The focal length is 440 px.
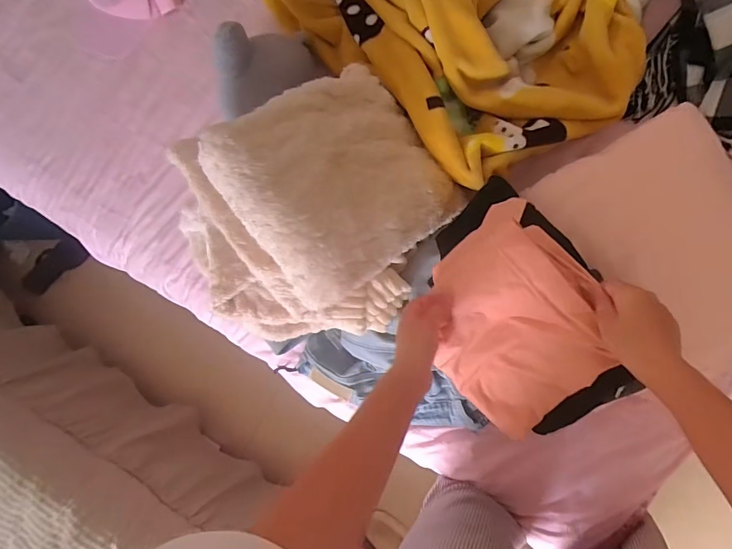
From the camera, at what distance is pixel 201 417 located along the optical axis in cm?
141.5

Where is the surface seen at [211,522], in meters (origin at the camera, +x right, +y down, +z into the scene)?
(-0.366, 0.595, 1.078)

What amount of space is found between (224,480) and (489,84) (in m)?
1.192

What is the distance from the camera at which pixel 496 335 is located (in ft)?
1.754

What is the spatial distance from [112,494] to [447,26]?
3.839ft

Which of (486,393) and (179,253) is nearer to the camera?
(486,393)

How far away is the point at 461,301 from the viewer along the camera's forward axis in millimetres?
554

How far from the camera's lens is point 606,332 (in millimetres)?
425

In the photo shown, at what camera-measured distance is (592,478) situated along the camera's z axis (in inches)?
27.01

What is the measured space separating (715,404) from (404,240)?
406 mm

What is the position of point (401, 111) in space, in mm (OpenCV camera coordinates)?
(56, -250, 672)

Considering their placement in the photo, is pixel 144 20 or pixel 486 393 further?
pixel 144 20

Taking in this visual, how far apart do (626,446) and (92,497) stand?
1.093 m

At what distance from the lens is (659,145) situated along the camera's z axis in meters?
0.591

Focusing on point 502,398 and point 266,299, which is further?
point 266,299

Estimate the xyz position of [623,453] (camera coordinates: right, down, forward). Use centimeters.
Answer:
(40.6, 28.1, 66.4)

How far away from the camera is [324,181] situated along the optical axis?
1.900 ft

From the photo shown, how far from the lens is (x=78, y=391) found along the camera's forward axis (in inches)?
48.99

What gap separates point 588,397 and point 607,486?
0.746ft

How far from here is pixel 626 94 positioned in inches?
25.09

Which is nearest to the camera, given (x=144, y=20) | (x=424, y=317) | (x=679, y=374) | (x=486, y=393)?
(x=679, y=374)

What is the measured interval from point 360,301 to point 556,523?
0.499 metres

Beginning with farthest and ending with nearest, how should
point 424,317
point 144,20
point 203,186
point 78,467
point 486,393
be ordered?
1. point 78,467
2. point 144,20
3. point 203,186
4. point 486,393
5. point 424,317
